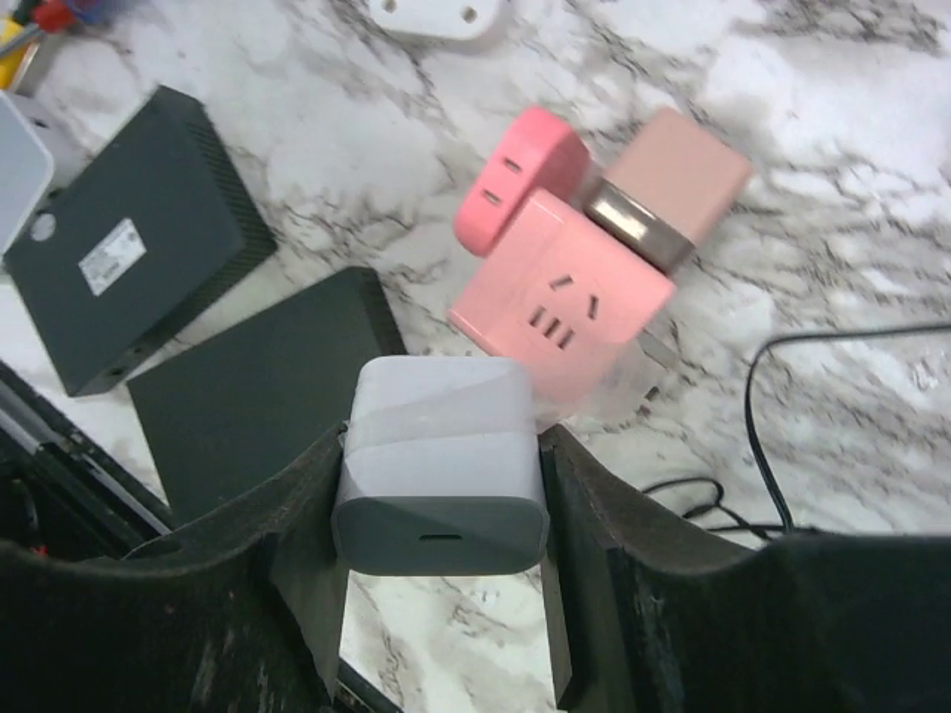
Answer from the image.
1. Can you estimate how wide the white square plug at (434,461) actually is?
It's about 39 mm across.
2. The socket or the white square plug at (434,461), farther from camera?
The more distant is the socket.
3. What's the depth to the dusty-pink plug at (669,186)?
197 mm or so.
